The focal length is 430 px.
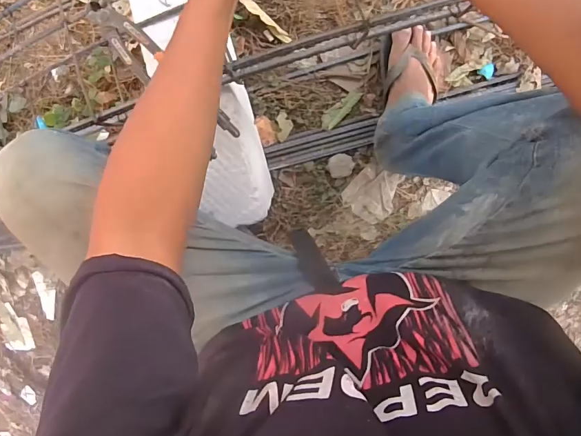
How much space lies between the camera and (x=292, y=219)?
75.6cm

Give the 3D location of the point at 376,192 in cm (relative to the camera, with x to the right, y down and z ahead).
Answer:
(15.4, -4.3, 74.8)

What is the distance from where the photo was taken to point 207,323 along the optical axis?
17.21 inches

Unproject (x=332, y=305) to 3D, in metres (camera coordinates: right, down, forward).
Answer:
(0.040, 0.082, 0.390)

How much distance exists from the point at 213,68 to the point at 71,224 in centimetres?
18.7

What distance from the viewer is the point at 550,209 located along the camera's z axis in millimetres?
295

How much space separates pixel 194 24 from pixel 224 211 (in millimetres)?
272

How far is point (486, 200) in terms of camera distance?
0.36 m

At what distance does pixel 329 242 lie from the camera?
76.6 cm

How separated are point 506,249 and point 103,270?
12.78 inches

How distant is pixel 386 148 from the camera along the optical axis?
64.9cm

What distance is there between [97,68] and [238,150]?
370 millimetres

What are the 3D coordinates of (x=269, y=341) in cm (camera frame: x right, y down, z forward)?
(-1.6, 10.2, 34.2)

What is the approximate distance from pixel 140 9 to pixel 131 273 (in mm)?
376

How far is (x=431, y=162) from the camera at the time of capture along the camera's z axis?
0.53 m

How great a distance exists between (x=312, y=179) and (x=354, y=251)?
155mm

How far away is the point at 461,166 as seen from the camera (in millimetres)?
456

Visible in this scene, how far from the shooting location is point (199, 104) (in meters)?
0.32
